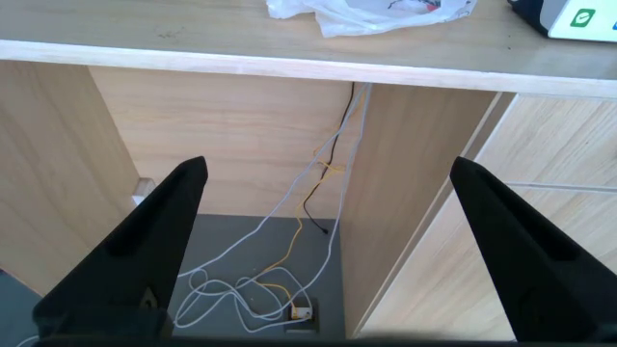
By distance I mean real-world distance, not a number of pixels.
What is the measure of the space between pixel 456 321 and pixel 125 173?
1040 millimetres

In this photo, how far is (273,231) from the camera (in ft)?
4.04

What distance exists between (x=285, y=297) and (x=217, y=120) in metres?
0.62

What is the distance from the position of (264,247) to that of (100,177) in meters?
0.57

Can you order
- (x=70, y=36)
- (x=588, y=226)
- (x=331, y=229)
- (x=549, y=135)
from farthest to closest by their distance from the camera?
(x=331, y=229), (x=588, y=226), (x=549, y=135), (x=70, y=36)

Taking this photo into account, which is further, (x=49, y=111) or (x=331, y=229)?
(x=331, y=229)

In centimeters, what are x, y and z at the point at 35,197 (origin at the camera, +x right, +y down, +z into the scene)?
(-58.7, 4.2, 68.5)

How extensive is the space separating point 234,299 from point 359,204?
21.09 inches

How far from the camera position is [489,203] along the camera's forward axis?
105mm

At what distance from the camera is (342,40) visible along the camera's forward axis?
29.9 cm

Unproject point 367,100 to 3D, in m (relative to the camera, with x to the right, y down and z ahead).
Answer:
(0.156, -0.205, 0.855)

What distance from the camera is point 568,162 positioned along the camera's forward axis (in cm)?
35.9

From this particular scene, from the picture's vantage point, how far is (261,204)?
1222 millimetres

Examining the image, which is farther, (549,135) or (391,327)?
(391,327)

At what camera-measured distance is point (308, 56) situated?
0.27 metres

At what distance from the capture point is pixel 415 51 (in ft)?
0.97

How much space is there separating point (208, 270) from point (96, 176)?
0.47 meters

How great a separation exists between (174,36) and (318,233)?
3.339ft

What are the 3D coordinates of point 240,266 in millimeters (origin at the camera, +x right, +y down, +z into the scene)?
(-243, 316, 1144)

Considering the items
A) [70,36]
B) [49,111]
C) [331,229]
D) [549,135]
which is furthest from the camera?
[331,229]

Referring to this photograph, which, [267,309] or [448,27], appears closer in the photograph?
[448,27]

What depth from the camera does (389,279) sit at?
24.78 inches

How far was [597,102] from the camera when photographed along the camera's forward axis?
29.7 cm
